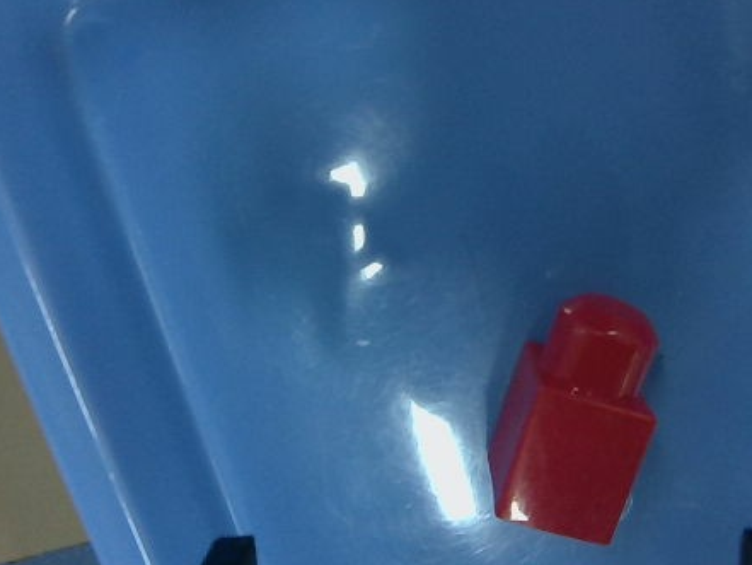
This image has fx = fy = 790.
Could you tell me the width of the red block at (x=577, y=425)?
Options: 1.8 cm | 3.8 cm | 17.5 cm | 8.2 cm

3.8 cm

